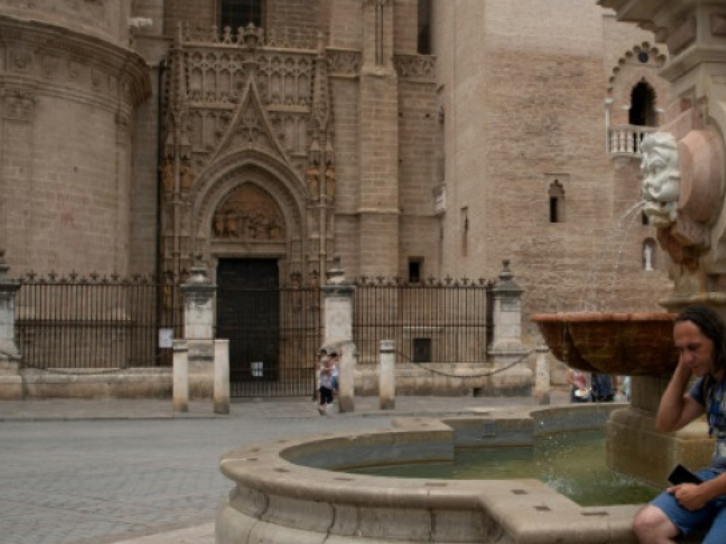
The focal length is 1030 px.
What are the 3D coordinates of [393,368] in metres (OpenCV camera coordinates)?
(0.52, 1.67, 17.84)

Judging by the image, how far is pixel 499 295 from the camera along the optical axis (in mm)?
21286

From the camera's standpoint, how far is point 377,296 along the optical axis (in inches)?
1053

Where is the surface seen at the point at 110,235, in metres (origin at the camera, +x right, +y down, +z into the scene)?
(-5.75, -0.83, 23.94)

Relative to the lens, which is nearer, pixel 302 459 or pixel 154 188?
pixel 302 459

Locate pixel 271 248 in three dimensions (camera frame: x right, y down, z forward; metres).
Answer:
(-2.51, -0.64, 28.66)

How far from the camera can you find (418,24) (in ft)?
101

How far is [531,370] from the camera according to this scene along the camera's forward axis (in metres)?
23.9

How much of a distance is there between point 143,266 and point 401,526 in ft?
79.7

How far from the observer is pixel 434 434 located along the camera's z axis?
6255mm

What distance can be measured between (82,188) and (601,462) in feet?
62.0

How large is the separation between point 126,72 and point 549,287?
11525 mm

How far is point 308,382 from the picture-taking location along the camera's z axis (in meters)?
25.9

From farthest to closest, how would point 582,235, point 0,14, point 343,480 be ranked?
point 582,235 > point 0,14 > point 343,480

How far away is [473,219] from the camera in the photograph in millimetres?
26521

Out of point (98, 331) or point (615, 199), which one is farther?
point (615, 199)

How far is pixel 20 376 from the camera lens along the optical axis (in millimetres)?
19435

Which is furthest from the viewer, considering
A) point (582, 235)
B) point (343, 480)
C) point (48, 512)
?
point (582, 235)

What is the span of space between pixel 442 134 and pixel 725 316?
2407cm

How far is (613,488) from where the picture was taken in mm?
5189

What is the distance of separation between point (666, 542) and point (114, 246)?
22.2 m

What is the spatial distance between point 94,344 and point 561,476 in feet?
57.5

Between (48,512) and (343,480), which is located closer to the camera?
(343,480)
